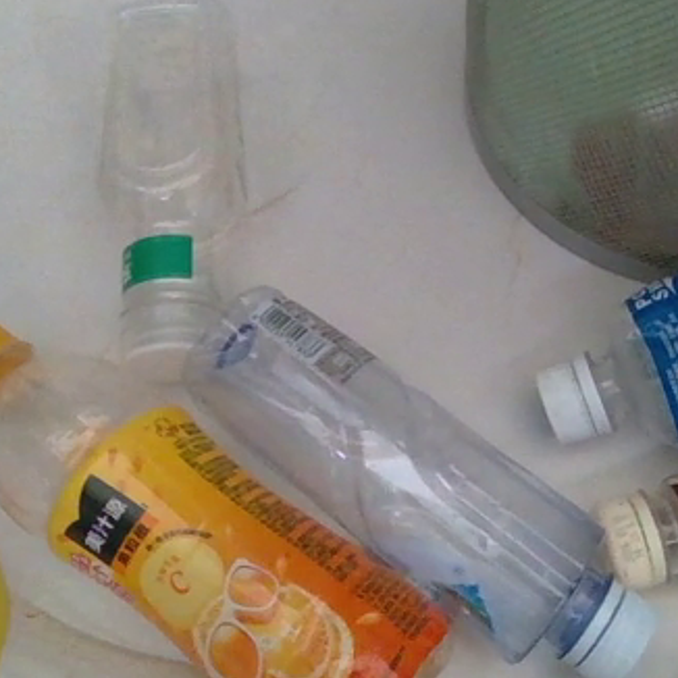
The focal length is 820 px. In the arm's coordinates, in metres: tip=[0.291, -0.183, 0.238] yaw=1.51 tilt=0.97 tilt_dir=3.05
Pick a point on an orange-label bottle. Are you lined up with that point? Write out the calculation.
Orange-label bottle: at (310, 633)
Going straight down, the gripper lands at: (395, 670)
Offset right in the picture ~ -0.024 m
Offset up in the picture ~ 0.010 m
Picture right, in the arm's axes = (cos(yaw), sin(yaw)) = (cos(1.51), sin(1.51)) = (0.061, 0.998)
Picture up, in the arm's axes = (-sin(yaw), cos(yaw)) = (-0.998, 0.061)
Move = offset right * picture right + offset up * picture up = -0.024 * (0.061, 0.998) + 0.010 * (-0.998, 0.061) = (-0.011, -0.023) m
New position = tip + move = (0.291, -0.183) + (-0.011, -0.023) = (0.280, -0.206) m
Distance to move = sqrt((-0.011)**2 + (-0.023)**2) = 0.025 m
Lined up (within 0.02 m)? 0.025 >= 0.02, so no
